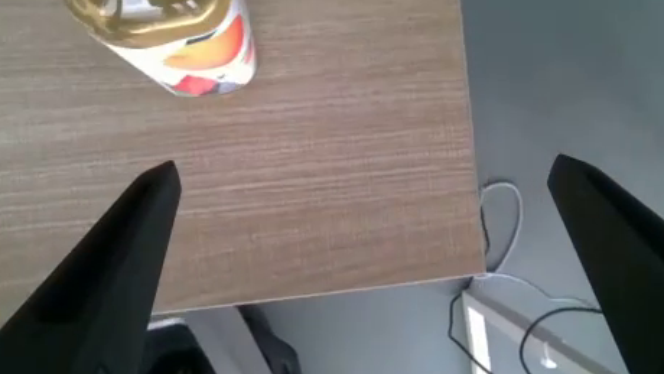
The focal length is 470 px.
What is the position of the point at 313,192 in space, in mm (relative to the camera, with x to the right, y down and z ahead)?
(-12, 4, 319)

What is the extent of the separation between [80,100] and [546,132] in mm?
1078

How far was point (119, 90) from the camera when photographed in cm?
30.7

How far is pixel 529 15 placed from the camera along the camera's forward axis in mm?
1156

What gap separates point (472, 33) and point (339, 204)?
3.152ft

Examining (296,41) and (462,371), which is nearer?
(296,41)

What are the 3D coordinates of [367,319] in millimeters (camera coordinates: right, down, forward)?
(82, 309, 1091)

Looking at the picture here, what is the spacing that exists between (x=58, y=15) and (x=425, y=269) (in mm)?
295

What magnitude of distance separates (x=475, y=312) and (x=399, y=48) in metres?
0.91

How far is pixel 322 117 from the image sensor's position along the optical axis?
320mm

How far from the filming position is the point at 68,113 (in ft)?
1.00

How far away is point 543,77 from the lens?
114.9cm

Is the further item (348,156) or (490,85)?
(490,85)

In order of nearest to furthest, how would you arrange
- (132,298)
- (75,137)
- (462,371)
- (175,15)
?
(132,298) < (175,15) < (75,137) < (462,371)

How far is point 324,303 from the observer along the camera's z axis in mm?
1085

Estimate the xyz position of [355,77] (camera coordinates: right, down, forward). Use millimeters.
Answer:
(16, -74, 324)

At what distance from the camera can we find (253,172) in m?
0.32

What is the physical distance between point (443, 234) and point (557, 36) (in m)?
1.03

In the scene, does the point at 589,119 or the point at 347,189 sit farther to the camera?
the point at 589,119

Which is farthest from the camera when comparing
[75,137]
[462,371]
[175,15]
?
[462,371]

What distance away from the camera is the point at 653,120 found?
3.820 feet

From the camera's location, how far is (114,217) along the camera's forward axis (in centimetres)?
9.6

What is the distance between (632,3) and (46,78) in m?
1.33
